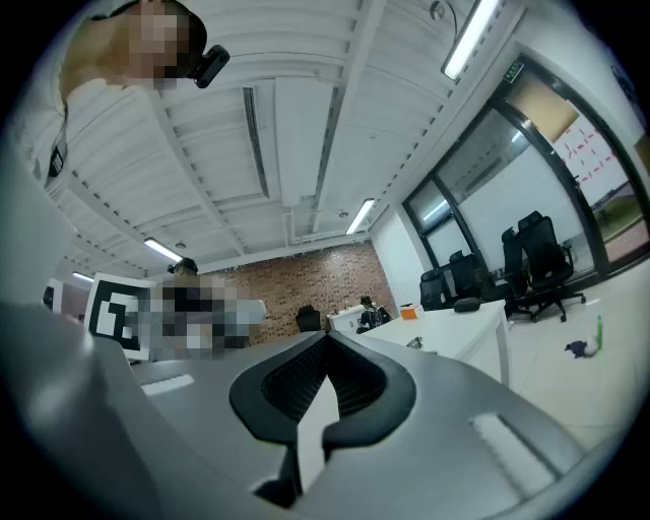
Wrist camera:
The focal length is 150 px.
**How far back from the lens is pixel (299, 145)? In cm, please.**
Roughly 132.1 centimetres.

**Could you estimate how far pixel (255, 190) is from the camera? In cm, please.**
About 205.3 centimetres from the camera.

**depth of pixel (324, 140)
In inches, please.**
64.7 inches.

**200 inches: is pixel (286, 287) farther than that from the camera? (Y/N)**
N.

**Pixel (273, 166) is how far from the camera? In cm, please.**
Roughly 148.4 centimetres.

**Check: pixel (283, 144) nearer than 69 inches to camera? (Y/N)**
Y.

